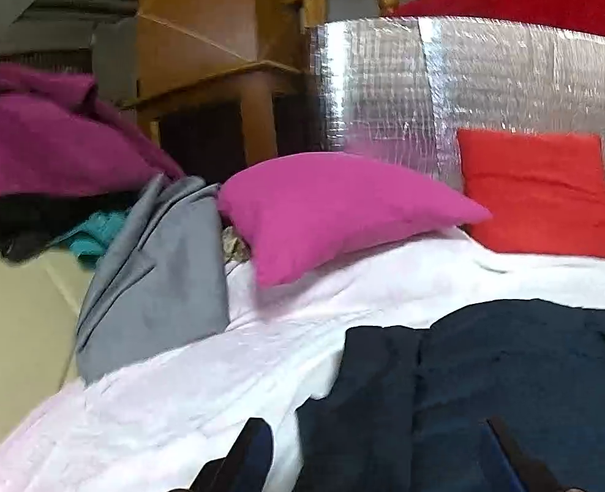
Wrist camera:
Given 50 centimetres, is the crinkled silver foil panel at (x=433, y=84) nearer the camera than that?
no
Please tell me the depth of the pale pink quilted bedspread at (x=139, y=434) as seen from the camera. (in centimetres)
36.5 centimetres
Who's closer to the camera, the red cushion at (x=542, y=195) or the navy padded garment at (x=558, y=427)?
the navy padded garment
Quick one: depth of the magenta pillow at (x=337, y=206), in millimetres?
569 millimetres
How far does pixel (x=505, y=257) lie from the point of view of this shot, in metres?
0.671 metres
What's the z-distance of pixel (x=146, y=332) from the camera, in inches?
21.7 inches
